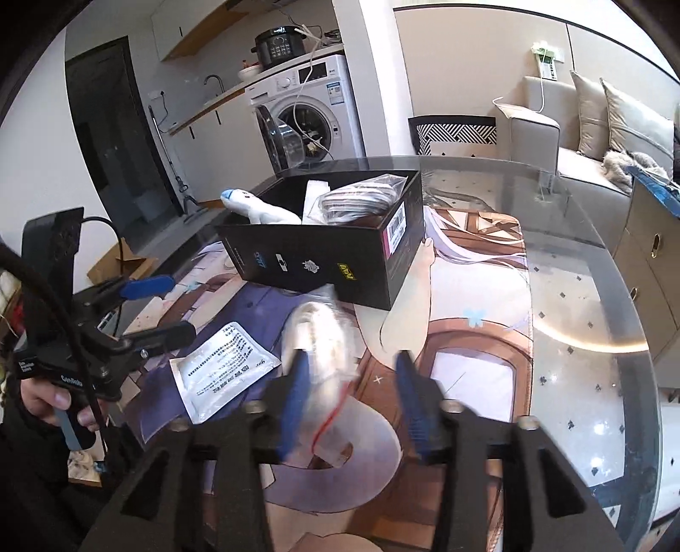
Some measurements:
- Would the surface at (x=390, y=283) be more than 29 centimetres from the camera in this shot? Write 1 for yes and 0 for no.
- 0
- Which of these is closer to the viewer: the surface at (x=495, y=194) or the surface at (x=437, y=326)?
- The surface at (x=495, y=194) and the surface at (x=437, y=326) differ in depth, and the closer of them is the surface at (x=437, y=326).
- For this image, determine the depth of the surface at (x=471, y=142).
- The surface at (x=471, y=142) has a depth from the camera of 126.7 centimetres.
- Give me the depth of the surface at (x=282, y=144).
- Looking through the camera, the surface at (x=282, y=144) is about 90.4 centimetres away.
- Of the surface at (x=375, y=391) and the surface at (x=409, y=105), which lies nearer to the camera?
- Of the surface at (x=409, y=105) and the surface at (x=375, y=391), the one nearer the lens is the surface at (x=375, y=391).
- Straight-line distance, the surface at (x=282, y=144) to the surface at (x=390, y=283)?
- The distance of the surface at (x=282, y=144) from the surface at (x=390, y=283) is about 98.2 centimetres.
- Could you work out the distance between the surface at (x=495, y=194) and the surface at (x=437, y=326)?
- The distance separating the surface at (x=495, y=194) and the surface at (x=437, y=326) is roughly 41.8 centimetres.
